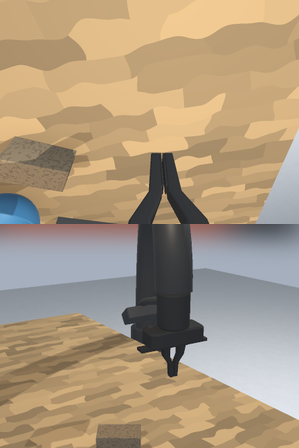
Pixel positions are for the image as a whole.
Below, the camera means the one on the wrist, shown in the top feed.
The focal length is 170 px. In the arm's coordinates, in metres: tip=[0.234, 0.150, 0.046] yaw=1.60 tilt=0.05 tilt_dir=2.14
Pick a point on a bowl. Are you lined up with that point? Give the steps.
Bowl: pixel (17, 210)
Where the gripper would land: (153, 101)
Offset right in the picture ≈ -0.180 m
Offset up in the picture ≈ -0.144 m
Picture right, in the arm's axes = (cos(yaw), sin(yaw)) = (cos(1.60), sin(1.60)) = (-0.029, 1.000)
Picture up, in the arm's axes = (-sin(yaw), cos(yaw)) = (-1.000, -0.029)
Move = offset right × picture right + offset up × picture up = -0.180 × (-0.029, 1.000) + (-0.144) × (-1.000, -0.029) = (0.149, -0.176) m
New position = tip + move = (0.234, 0.150) + (0.149, -0.176) = (0.383, -0.026) m
Length of the move = √(0.149² + (-0.176)²) = 0.231 m
Lined up (within 0.02 m)? 0.231 ≥ 0.02, so no
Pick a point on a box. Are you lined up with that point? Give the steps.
Box: pixel (36, 164)
Where the gripper would land: (153, 101)
Offset right in the picture ≈ -0.125 m
Offset up in the picture ≈ -0.054 m
Picture right, in the arm's axes = (cos(yaw), sin(yaw)) = (cos(1.60), sin(1.60)) = (-0.029, 1.000)
Picture up, in the arm's axes = (-sin(yaw), cos(yaw)) = (-1.000, -0.029)
Move = offset right × picture right + offset up × picture up = -0.125 × (-0.029, 1.000) + (-0.054) × (-1.000, -0.029) = (0.058, -0.123) m
New position = tip + move = (0.234, 0.150) + (0.058, -0.123) = (0.292, 0.027) m
Length of the move = √(0.058² + (-0.123)²) = 0.136 m
Lined up (within 0.02 m)? 0.136 ≥ 0.02, so no
